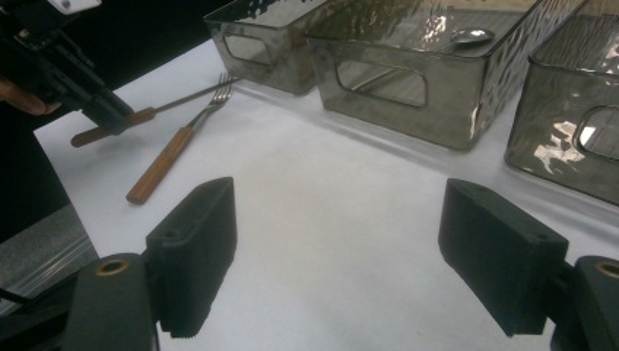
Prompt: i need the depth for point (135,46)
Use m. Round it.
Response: 0.93 m

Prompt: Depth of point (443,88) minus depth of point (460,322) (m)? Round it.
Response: 0.05 m

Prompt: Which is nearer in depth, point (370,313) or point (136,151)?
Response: Point (370,313)

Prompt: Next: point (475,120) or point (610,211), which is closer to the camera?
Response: Point (610,211)

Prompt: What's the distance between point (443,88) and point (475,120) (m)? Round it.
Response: 0.03 m

